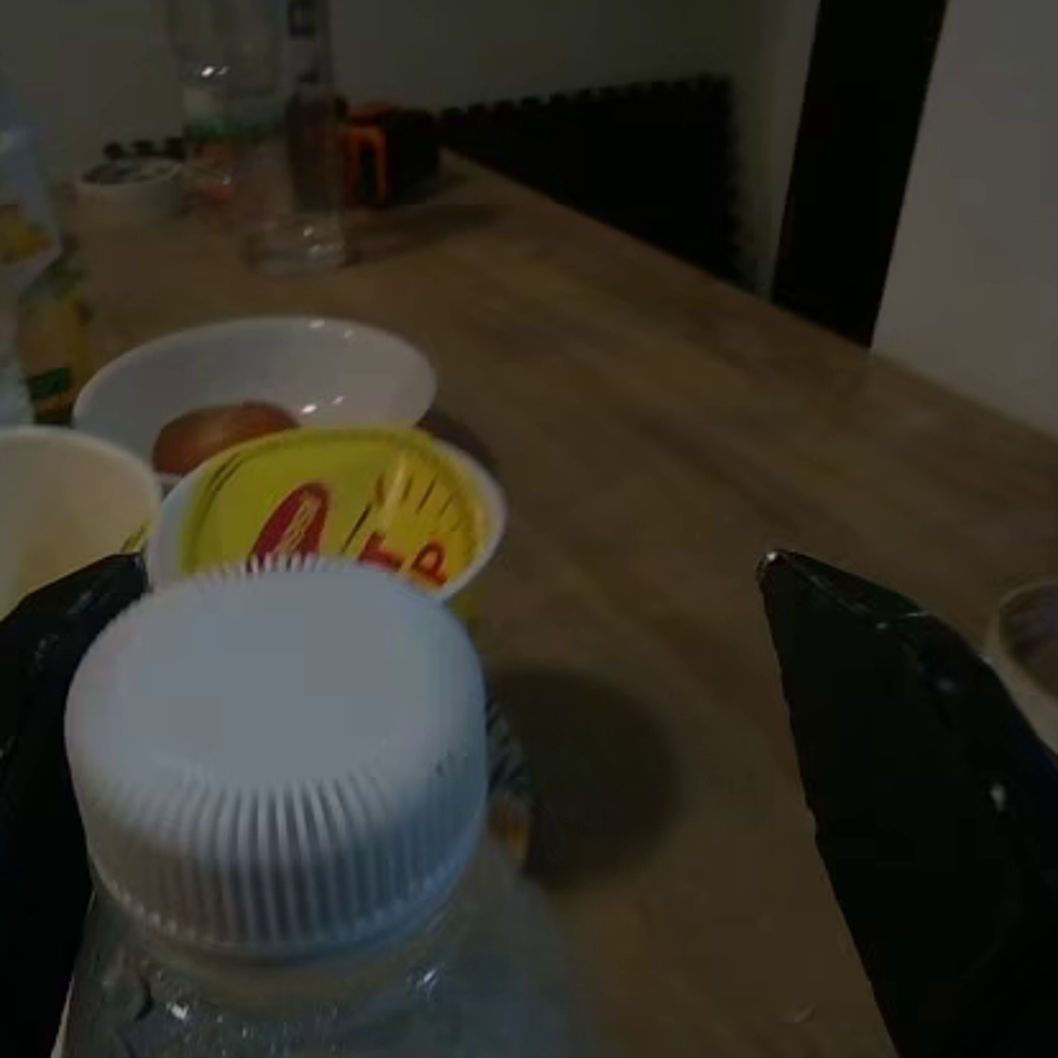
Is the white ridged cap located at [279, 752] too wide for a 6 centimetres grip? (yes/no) No.
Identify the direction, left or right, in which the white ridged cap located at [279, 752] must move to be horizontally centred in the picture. Right.
